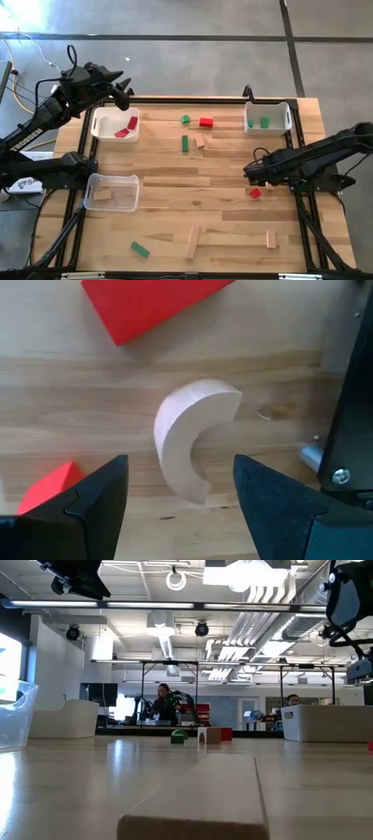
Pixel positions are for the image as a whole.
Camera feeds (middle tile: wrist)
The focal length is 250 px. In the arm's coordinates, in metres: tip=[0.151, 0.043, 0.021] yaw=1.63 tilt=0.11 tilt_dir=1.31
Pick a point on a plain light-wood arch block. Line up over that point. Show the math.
Plain light-wood arch block: at (193, 438)
Going straight down, the gripper lands at: (177, 443)
Gap right in the picture ≈ 0.008 m
Gap up in the picture ≈ 0.001 m
Picture right, in the arm's axes = (cos(yaw), sin(yaw)) = (cos(1.63), sin(1.63)) = (-0.059, 0.998)
Picture up, in the arm's axes = (-sin(yaw), cos(yaw)) = (-0.998, -0.059)
Move = gap right * picture right + gap up * picture up = 0.008 * (-0.059, 0.998) + 0.001 * (-0.998, -0.059) = (-0.001, 0.008) m
New position = tip + move = (0.151, 0.043) + (-0.001, 0.008) = (0.150, 0.051) m
Distance to move = sqrt((-0.001)^2 + 0.008^2) = 0.008 m
Lined up to begin with (within 0.02 m)? 0.008 < 0.02, so yes
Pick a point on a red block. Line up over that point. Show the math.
Red block: at (148, 304)
Going straight down, the gripper lands at: (177, 443)
Gap right in the picture ≈ -0.013 m
Gap up in the picture ≈ 0.064 m
Picture right, in the arm's axes = (cos(yaw), sin(yaw)) = (cos(1.63), sin(1.63)) = (-0.059, 0.998)
Picture up, in the arm's axes = (-sin(yaw), cos(yaw)) = (-0.998, -0.059)
Move = gap right * picture right + gap up * picture up = -0.013 * (-0.059, 0.998) + 0.064 * (-0.998, -0.059) = (-0.063, -0.017) m
New position = tip + move = (0.151, 0.043) + (-0.063, -0.017) = (0.088, 0.026) m
Distance to move = sqrt((-0.063)^2 + (-0.017)^2) = 0.065 m
Lined up to begin with (within 0.02 m)? 0.065 >= 0.02, so no
